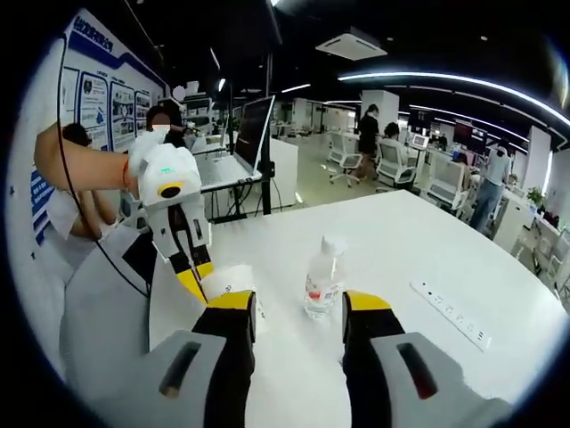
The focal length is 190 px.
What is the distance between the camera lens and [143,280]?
1.033ft

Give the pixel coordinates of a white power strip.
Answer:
(450, 312)

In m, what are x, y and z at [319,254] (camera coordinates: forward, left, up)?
(0.260, -0.034, -0.067)

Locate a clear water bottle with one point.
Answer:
[322,276]

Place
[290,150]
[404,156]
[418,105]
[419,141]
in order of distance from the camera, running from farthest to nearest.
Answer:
[418,105]
[419,141]
[404,156]
[290,150]

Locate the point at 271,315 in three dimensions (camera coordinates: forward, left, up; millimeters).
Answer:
(311, 45, -203)

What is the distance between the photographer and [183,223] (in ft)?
0.66

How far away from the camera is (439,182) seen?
1924 mm

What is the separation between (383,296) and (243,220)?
473 millimetres

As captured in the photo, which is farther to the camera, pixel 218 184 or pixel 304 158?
pixel 304 158

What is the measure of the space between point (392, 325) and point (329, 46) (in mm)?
3580

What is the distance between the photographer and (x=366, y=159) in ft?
10.28

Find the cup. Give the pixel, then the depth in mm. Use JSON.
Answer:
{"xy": [230, 280], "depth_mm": 181}

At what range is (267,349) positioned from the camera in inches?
9.67

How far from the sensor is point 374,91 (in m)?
4.61

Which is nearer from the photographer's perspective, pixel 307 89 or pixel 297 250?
pixel 297 250

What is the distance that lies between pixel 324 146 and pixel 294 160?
3.12m

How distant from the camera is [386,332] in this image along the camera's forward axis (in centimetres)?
6.2

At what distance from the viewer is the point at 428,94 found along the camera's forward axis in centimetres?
367.5

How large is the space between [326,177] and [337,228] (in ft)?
10.08
